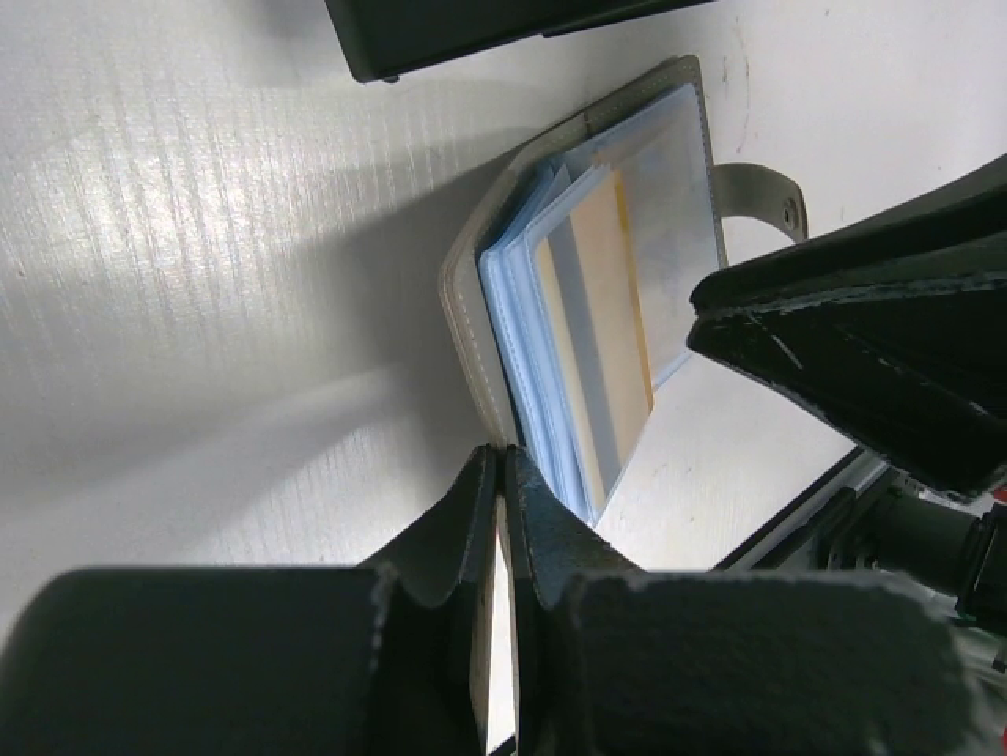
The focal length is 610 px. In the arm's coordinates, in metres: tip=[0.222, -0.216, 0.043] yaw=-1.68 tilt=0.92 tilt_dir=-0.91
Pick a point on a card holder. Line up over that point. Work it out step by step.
Card holder: pixel (649, 129)
Spot straight below the gripper: (416, 426)
Gap right in the image ≈ 0.084 m
Gap up in the image ≈ 0.083 m
Image right, in the arm's axes = (cos(yaw), sin(yaw)) = (cos(-1.68), sin(-1.68)) = (-0.109, -0.994)
Image up, in the arm's axes = (-sin(yaw), cos(yaw)) = (0.994, -0.109)
Move = gap right * image right + gap up * image up = 0.084 * (-0.109, -0.994) + 0.083 * (0.994, -0.109) = (0.073, -0.093) m
Target = tip + move = (0.222, -0.216) + (0.073, -0.093) = (0.295, -0.309) m
Distance to move = sqrt(0.073^2 + (-0.093)^2) = 0.118 m
Lined up to begin with (within 0.02 m)? 0.118 >= 0.02, so no
